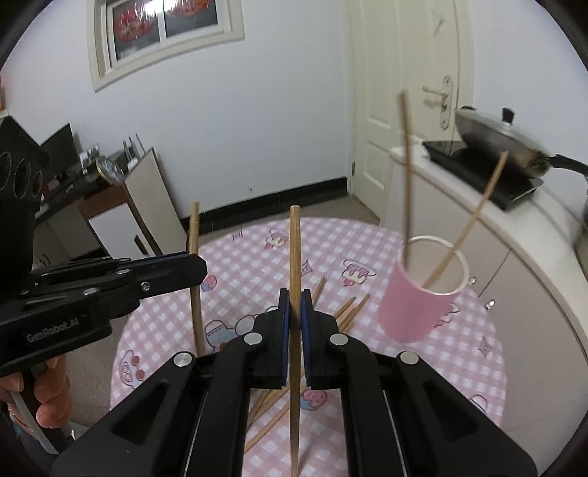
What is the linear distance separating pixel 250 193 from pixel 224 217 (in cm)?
27.8

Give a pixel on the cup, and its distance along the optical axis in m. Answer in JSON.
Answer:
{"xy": [415, 308], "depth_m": 0.190}

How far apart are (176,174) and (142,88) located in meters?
0.670

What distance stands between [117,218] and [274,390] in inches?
39.93

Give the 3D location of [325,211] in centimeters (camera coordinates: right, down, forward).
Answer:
(24.0, -21.0, 167.5)

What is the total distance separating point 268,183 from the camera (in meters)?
1.668

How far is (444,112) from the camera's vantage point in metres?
0.702

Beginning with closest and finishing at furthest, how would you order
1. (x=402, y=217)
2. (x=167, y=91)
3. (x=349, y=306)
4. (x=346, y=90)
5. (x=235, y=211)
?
(x=349, y=306), (x=402, y=217), (x=167, y=91), (x=346, y=90), (x=235, y=211)

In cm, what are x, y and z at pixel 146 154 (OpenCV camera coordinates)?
(-85.3, -49.5, 105.4)

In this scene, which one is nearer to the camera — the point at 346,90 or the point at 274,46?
the point at 274,46

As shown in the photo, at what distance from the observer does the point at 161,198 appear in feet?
3.928

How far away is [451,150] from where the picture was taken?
0.431m

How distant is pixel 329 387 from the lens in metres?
0.067

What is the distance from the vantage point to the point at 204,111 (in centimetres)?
119.9

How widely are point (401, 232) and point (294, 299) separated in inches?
22.25

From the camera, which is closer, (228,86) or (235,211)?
(228,86)

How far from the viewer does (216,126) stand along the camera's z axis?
1.287 meters

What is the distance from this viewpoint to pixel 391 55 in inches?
32.17
